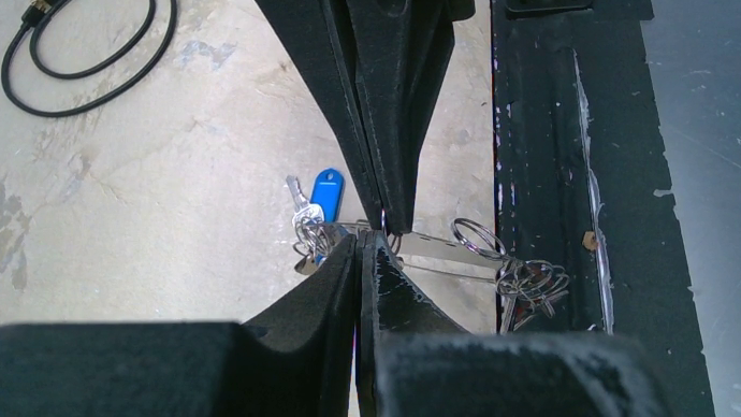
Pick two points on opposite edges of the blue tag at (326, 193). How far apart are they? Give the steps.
Physical size: about 3.3 cm
Edges: (323, 209), (333, 168)
Apparent size = sqrt((333 - 323)^2 + (209 - 168)^2) = 42 px
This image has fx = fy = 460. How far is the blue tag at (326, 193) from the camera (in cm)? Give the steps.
Depth = focal length * physical size / apparent size = 460 * 3.3 / 42 = 36.1 cm
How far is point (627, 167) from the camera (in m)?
0.308
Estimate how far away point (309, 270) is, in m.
0.324
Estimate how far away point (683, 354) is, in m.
0.256
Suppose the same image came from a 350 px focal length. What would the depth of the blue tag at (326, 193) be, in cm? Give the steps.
Depth = focal length * physical size / apparent size = 350 * 3.3 / 42 = 27.5 cm
